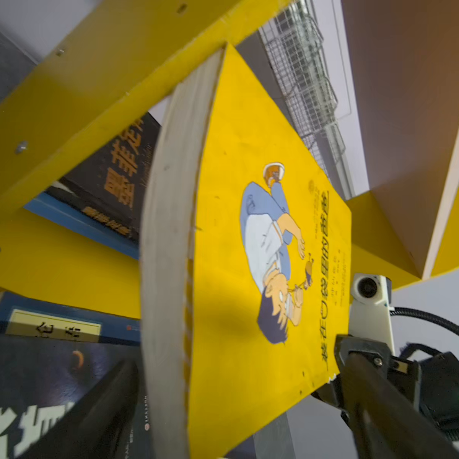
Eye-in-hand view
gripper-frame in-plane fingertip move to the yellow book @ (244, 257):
5 millimeters right and 20 millimeters up.
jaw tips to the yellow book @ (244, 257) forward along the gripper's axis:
41 millimeters.
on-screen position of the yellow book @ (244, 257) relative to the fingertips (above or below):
Above.
